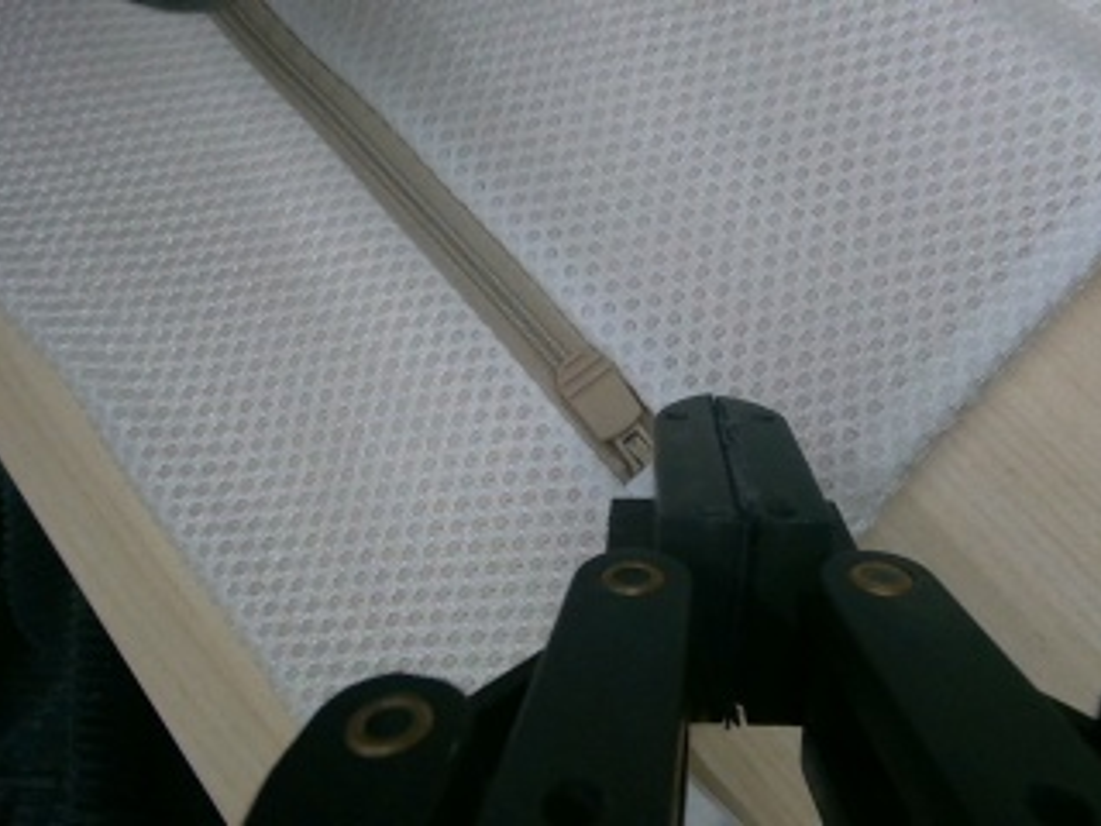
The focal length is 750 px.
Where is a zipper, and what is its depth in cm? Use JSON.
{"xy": [583, 380], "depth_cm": 14.1}
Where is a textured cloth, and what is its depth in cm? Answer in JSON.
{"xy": [810, 191], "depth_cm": 14.4}
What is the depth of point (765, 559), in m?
0.070
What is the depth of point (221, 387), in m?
0.150
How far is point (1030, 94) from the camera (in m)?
0.142
